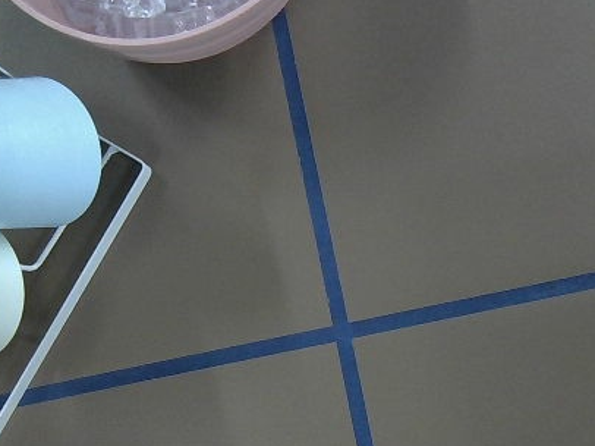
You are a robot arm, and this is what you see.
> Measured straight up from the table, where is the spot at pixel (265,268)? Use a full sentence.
The spot at pixel (265,268) is 0.0 in above the table.
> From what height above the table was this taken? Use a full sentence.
The camera is 16.7 in above the table.
